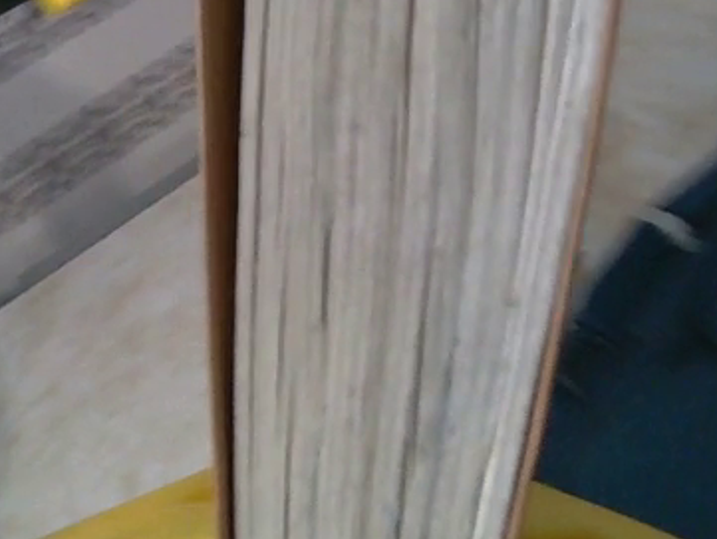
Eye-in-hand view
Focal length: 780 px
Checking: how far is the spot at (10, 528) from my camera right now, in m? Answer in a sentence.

In camera coordinates, the spot at (10, 528) has a depth of 0.539 m.

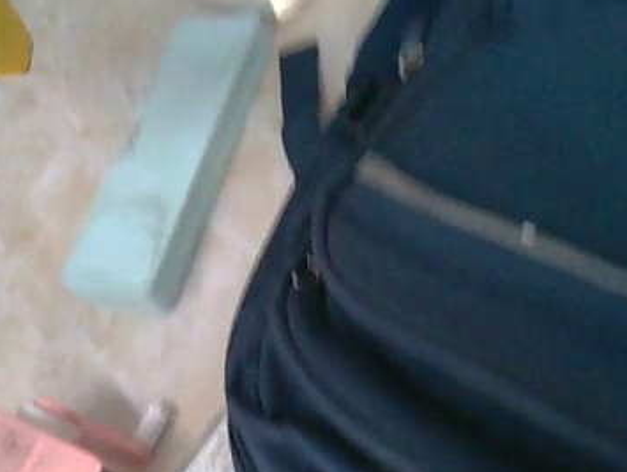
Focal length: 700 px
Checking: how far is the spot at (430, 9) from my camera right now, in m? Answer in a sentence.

In camera coordinates, the spot at (430, 9) has a depth of 0.352 m.

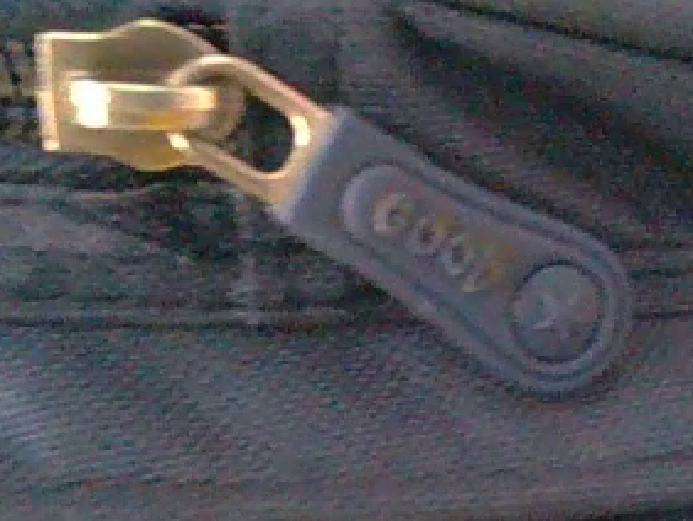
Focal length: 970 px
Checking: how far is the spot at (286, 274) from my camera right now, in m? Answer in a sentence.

In camera coordinates, the spot at (286, 274) has a depth of 0.080 m.

